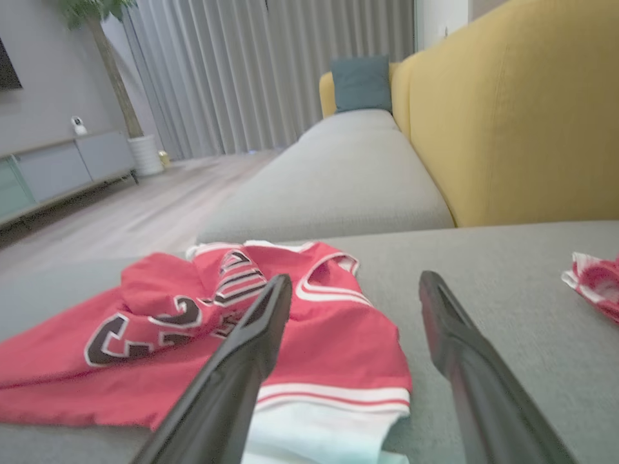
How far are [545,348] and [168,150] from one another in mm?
4483

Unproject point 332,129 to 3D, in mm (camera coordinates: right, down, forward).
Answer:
(124, -539, 1724)

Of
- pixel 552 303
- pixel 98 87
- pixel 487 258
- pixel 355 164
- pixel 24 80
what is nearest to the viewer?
pixel 552 303

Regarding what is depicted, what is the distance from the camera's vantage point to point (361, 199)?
2.179 ft

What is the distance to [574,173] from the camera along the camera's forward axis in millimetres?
456

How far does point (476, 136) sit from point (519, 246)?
0.252 metres

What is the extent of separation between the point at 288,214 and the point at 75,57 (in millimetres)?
3438

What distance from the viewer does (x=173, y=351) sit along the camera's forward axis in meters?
0.258

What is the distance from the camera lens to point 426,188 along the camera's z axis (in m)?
0.700

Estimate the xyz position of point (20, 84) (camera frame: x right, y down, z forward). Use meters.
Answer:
(-2.069, -1.057, 2.531)

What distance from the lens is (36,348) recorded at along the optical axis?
11.56 inches

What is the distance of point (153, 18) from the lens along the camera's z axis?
3562 millimetres

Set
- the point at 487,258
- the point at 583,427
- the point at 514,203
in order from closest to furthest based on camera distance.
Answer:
the point at 583,427 → the point at 487,258 → the point at 514,203

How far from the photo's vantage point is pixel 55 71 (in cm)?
287.2

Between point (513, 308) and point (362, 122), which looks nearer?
point (513, 308)

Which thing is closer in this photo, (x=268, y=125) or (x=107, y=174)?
(x=107, y=174)

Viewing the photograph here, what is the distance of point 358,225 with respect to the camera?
2.037ft

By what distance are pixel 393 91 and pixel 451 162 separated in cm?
199.3

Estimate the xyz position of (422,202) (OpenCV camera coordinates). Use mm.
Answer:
(230, -62, 635)

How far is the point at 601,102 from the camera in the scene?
1.357 feet

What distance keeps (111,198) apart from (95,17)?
1.618 metres

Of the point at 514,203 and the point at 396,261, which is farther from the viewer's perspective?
the point at 514,203

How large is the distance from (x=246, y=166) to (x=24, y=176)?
5.062ft
